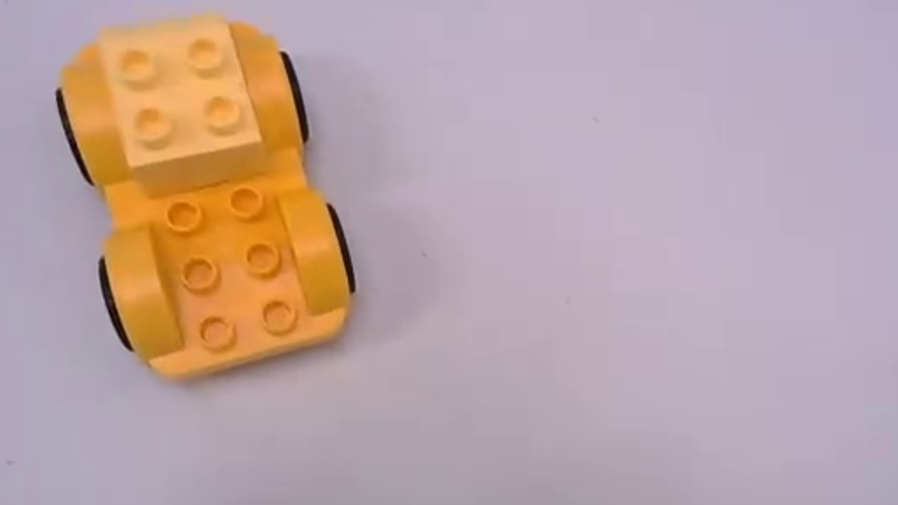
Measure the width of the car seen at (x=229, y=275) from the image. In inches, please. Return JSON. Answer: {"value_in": 2.0}
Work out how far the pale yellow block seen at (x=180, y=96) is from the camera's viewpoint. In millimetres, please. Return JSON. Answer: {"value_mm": 165}
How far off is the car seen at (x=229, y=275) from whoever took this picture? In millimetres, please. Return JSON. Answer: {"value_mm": 177}
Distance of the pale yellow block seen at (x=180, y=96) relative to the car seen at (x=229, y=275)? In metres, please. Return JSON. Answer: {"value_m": 0.045}
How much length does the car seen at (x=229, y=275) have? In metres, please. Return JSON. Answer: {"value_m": 0.087}
